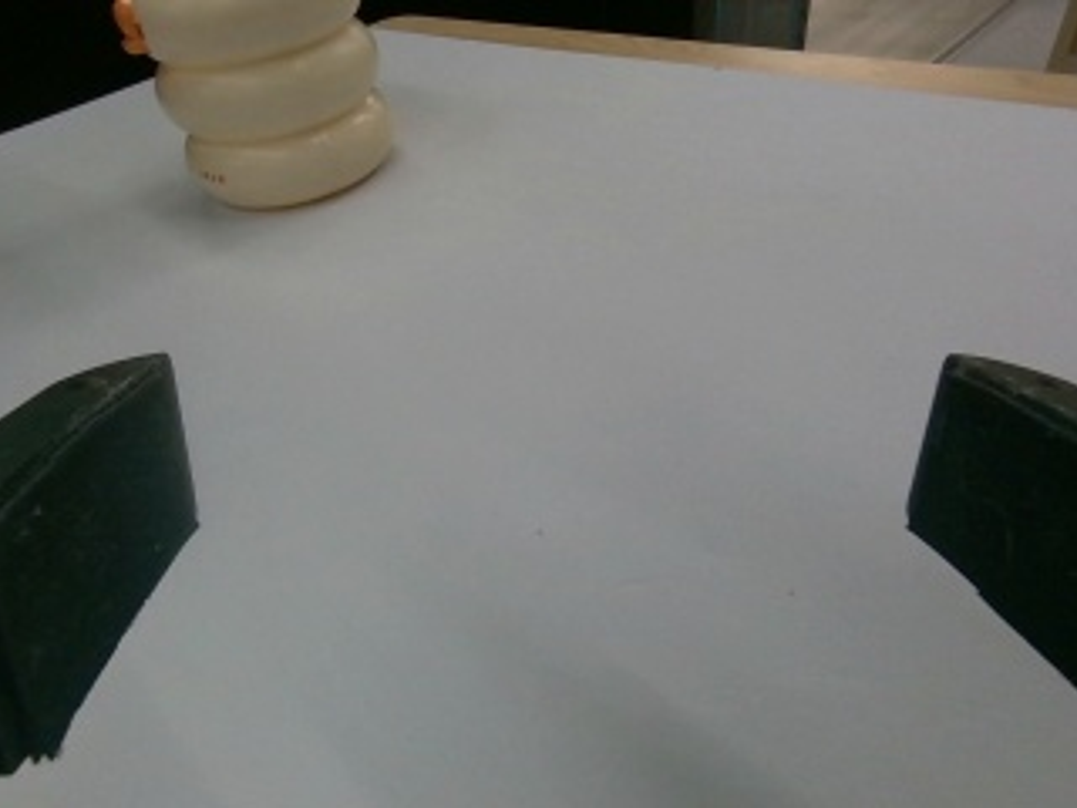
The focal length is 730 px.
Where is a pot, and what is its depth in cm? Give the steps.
Location: (277, 102)
Edge pixels: (163, 104), (385, 104)
Size in the image = 385 - 163 = 222 px
Actual size ≈ 9.8 cm
Depth = focal length * actual size / size in the image = 730 * 9.8 / 222 = 32.2 cm
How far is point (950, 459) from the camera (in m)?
0.082
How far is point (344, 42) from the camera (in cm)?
31.7
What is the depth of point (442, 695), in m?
0.152
